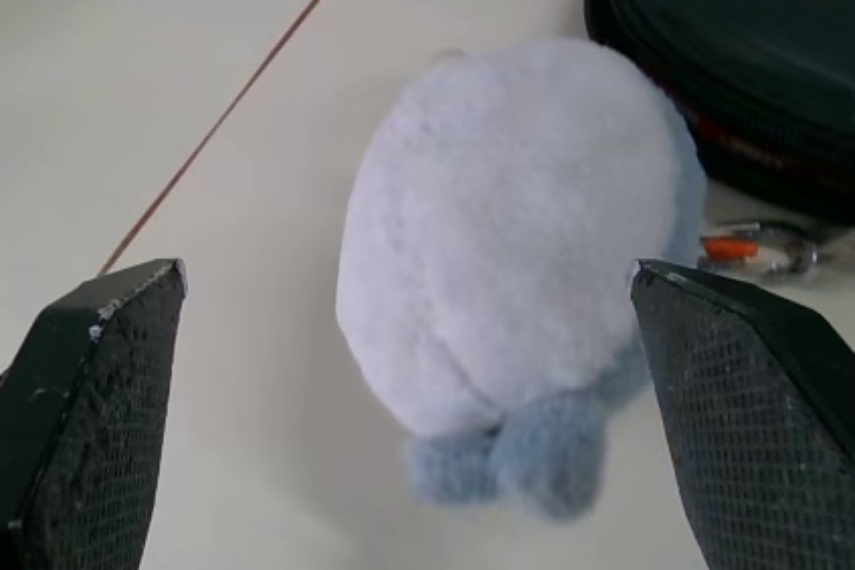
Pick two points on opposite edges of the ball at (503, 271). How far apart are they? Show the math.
Actual span ≈ 9.3 cm
Opposite edges: (413, 481), (600, 47)
Span in pixels = √((600 - 413)² + (481 - 47)²) = 473 px
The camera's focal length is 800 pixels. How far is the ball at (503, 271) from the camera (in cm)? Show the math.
Depth = focal length × actual span / span in pixels = 800 × 9.3 / 473 = 15.7 cm
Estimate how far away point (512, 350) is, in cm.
13.9
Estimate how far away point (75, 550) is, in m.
0.066
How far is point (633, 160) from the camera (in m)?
0.148
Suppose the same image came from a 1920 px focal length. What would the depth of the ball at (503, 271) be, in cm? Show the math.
Depth = focal length × actual span / span in pixels = 1920 × 9.3 / 473 = 37.8 cm
